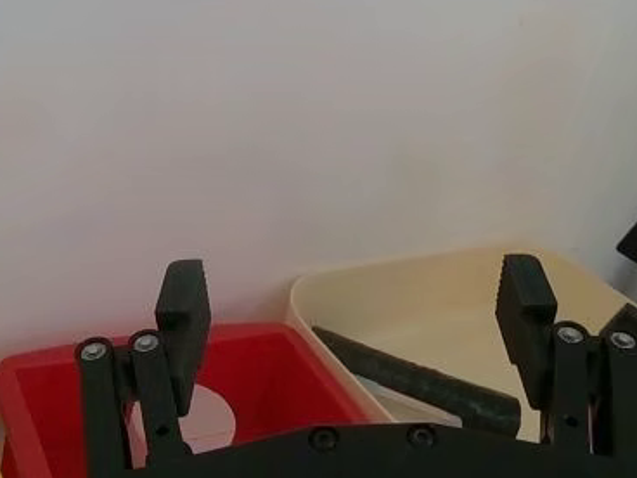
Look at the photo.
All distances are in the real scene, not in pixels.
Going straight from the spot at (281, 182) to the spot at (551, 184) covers 0.369 m.
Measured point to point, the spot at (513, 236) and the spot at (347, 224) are 0.270 m apart.
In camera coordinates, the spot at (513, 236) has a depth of 0.702 m.
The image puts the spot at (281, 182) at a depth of 0.432 m.
